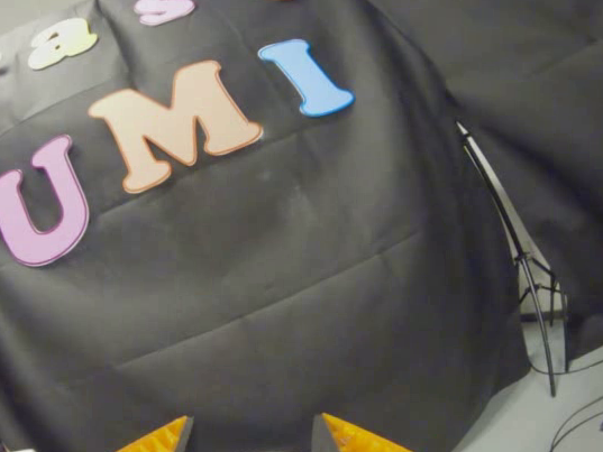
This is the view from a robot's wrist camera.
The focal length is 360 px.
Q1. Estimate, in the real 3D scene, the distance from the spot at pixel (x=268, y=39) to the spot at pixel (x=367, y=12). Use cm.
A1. Looks like 40.8 cm.

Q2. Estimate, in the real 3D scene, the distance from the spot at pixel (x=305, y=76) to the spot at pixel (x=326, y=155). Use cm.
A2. Looks like 26.4 cm.

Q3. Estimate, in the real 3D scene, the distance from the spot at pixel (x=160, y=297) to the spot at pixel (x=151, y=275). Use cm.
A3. Looks like 5.6 cm.

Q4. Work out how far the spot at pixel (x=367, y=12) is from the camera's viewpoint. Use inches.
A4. 39.3 in.

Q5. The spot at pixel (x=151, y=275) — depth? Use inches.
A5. The spot at pixel (x=151, y=275) sits about 26.2 in away.

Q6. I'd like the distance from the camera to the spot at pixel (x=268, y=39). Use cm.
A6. The depth is 88.3 cm.

